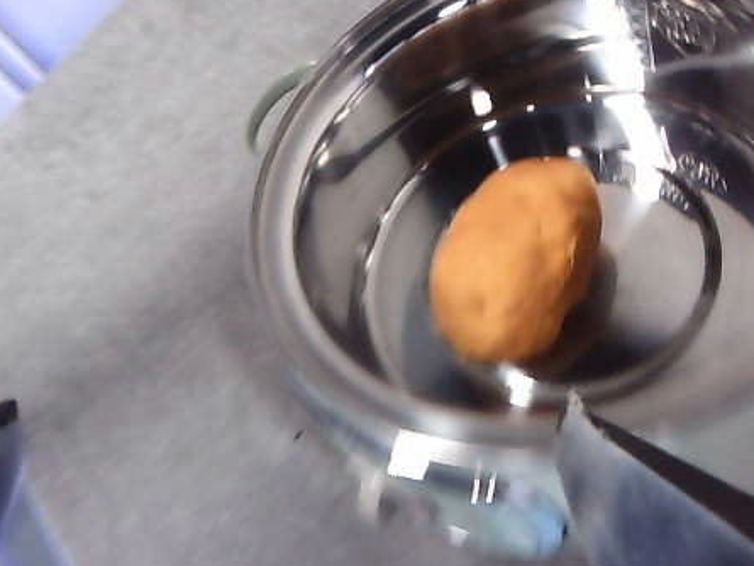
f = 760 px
Question: Should the potato be slid right or left to be centred horizontally, assuming the camera doesn't move?
Answer: left

Question: Is the width of the potato over 14 centimetres?
Answer: nope

